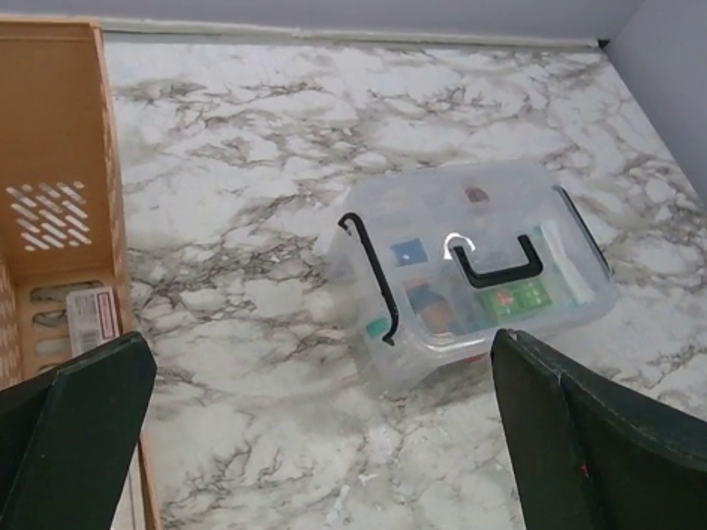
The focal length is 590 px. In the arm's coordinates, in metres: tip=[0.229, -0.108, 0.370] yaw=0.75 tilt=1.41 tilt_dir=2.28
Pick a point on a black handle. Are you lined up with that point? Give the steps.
Black handle: at (349, 216)
Where the gripper would land, going straight down: (209, 525)
Gap right in the image: about 0.078 m
Gap up in the image: about 0.220 m
Image right, in the arm's axes = (cos(yaw), sin(yaw)) = (cos(0.75), sin(0.75)) = (0.732, 0.682)
Image up, in the arm's axes = (-sin(yaw), cos(yaw)) = (-0.682, 0.732)
Move = gap right * image right + gap up * image up = 0.078 * (0.732, 0.682) + 0.220 * (-0.682, 0.732) = (-0.093, 0.214) m
Goal = tip + move = (0.229, -0.108) + (-0.093, 0.214) = (0.136, 0.106) m
Length of the move = sqrt((-0.093)^2 + 0.214^2) = 0.233 m
Lined up (within 0.02 m)? 0.233 >= 0.02, so no
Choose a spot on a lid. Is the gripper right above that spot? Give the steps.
Lid: at (475, 250)
Where the gripper would land, going straight down: (209, 525)
Gap right in the image: about 0.185 m
Gap up in the image: about 0.203 m
Image right, in the arm's axes = (cos(yaw), sin(yaw)) = (cos(0.75), sin(0.75)) = (0.732, 0.682)
Image up, in the arm's axes = (-sin(yaw), cos(yaw)) = (-0.682, 0.732)
Move = gap right * image right + gap up * image up = 0.185 * (0.732, 0.682) + 0.203 * (-0.682, 0.732) = (-0.003, 0.275) m
Goal = tip + move = (0.229, -0.108) + (-0.003, 0.275) = (0.226, 0.167) m
Length of the move = sqrt((-0.003)^2 + 0.275^2) = 0.275 m
Lined up (within 0.02 m)? 0.275 >= 0.02, so no
